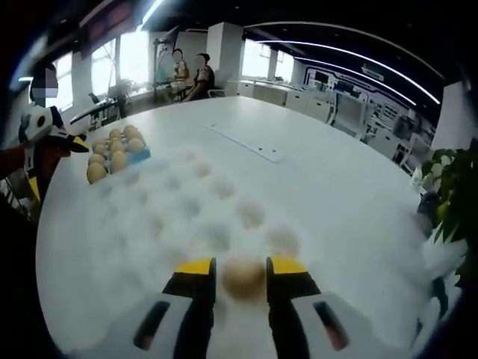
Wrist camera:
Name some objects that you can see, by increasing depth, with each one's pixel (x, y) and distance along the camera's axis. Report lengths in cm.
white egg tray: [155, 215], 16.5 cm
white office chair: [349, 117], 132.1 cm
white office chair: [213, 93], 198.3 cm
white cabinet: [320, 110], 202.0 cm
white cabinet: [296, 101], 224.7 cm
white cabinet: [244, 89], 290.3 cm
white cabinet: [275, 95], 307.6 cm
black computer monitor: [341, 86], 361.9 cm
black computer monitor: [319, 76], 396.2 cm

